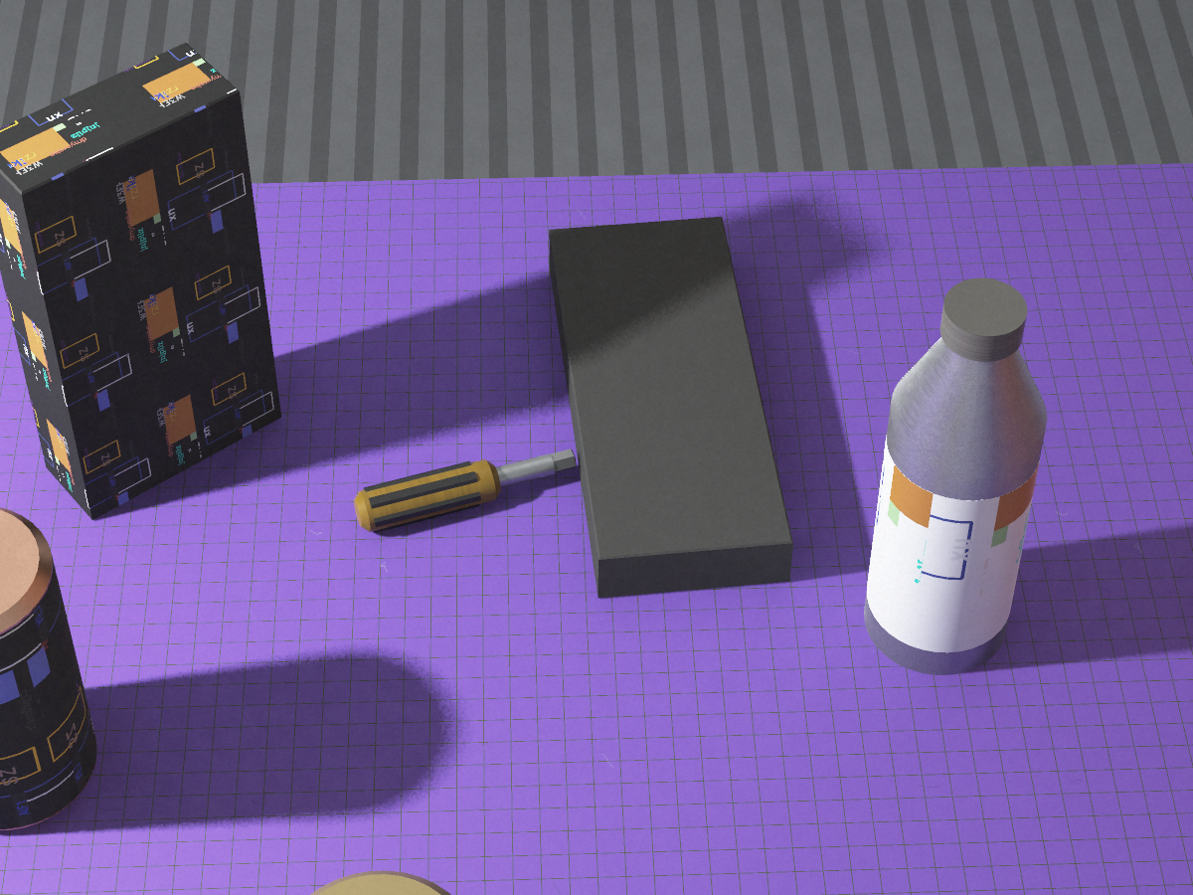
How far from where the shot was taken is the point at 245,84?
8.744 ft

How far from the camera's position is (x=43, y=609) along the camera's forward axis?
90.7 centimetres

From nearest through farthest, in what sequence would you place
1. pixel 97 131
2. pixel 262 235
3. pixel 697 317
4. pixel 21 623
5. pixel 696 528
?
pixel 21 623, pixel 97 131, pixel 696 528, pixel 697 317, pixel 262 235

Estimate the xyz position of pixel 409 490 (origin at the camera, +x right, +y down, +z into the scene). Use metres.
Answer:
(-0.079, 0.018, 1.070)

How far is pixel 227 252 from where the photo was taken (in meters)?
1.037

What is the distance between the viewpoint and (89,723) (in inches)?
38.67

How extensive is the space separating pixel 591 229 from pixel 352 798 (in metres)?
0.312

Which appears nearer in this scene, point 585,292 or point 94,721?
point 94,721

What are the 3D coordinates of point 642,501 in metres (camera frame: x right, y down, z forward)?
(0.019, 0.023, 1.057)

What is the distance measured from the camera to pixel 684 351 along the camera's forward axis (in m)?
1.116

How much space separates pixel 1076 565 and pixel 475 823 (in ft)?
0.918

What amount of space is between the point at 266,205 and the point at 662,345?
22.3 cm

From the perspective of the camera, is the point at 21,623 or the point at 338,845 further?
the point at 338,845

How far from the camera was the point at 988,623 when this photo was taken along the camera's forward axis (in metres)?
1.012

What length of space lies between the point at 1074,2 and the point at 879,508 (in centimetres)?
188.4

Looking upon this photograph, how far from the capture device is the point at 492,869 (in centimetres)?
96.6

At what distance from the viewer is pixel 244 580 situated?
1.062m
